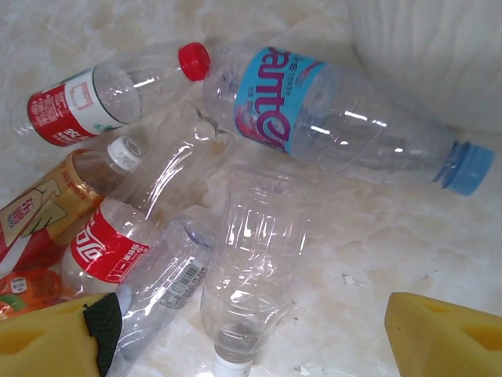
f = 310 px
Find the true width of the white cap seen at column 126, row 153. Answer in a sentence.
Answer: A gripper closing on the white cap seen at column 126, row 153 needs an opening of about 3 cm.
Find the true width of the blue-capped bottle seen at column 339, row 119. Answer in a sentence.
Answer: A gripper closing on the blue-capped bottle seen at column 339, row 119 needs an opening of about 7 cm.
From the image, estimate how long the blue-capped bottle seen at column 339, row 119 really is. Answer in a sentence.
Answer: The estimated length of the blue-capped bottle seen at column 339, row 119 is 20 cm.
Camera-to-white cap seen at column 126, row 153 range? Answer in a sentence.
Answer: The white cap seen at column 126, row 153 sits 28 cm from the camera.
